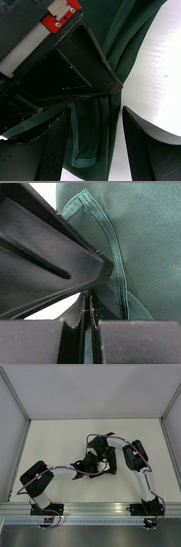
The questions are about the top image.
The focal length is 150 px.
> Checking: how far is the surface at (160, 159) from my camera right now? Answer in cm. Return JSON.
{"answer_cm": 5.9}
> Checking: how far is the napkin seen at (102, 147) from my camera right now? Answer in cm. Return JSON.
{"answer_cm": 15.7}
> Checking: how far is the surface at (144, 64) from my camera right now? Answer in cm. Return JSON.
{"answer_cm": 14.2}
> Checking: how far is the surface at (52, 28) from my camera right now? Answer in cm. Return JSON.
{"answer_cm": 6.9}
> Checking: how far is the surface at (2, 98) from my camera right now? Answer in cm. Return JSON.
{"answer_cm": 7.2}
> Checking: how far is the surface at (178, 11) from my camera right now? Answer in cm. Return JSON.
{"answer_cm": 12.7}
